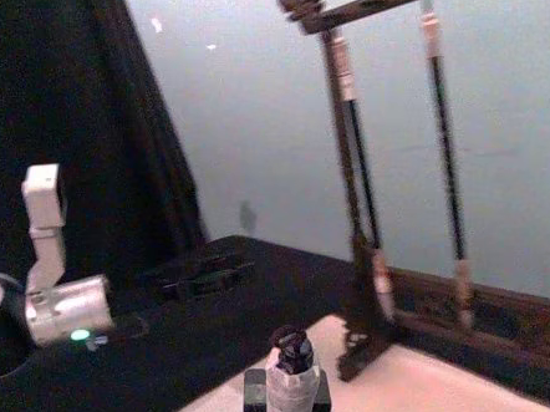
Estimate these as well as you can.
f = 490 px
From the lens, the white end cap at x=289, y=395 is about 4.9 inches away.
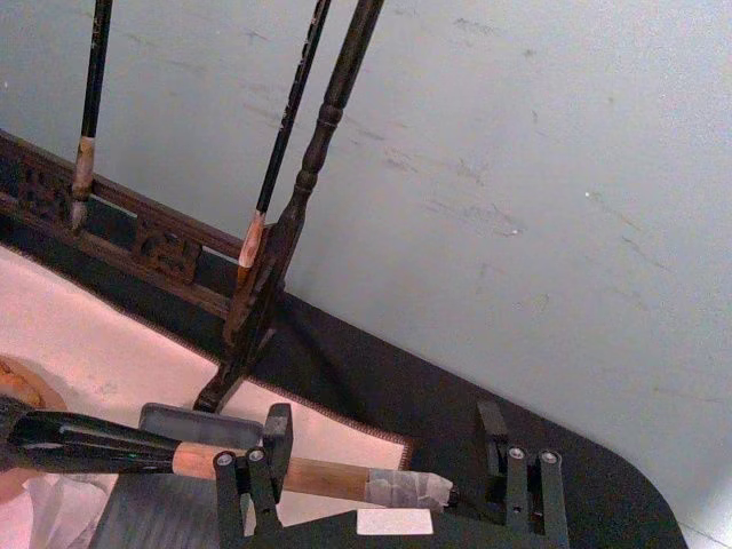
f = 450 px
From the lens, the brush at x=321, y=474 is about 7.2 inches away.
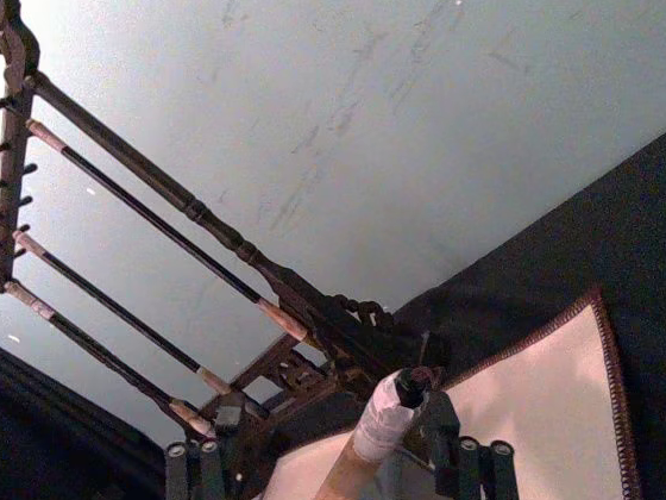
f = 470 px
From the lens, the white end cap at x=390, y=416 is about 5.8 inches away.
